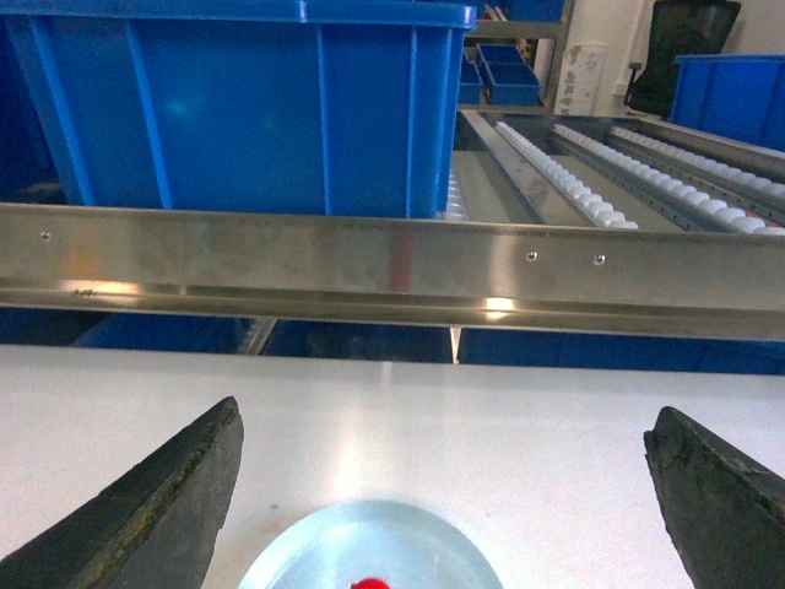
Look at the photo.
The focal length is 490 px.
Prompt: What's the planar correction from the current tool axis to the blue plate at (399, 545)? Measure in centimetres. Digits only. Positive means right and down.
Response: (-1.3, 25.9)

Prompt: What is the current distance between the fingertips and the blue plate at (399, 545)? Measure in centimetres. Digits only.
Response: 29.5

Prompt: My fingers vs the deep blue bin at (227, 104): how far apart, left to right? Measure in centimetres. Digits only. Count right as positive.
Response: -14.3

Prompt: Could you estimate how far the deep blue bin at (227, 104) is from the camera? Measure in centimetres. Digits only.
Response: 35.9

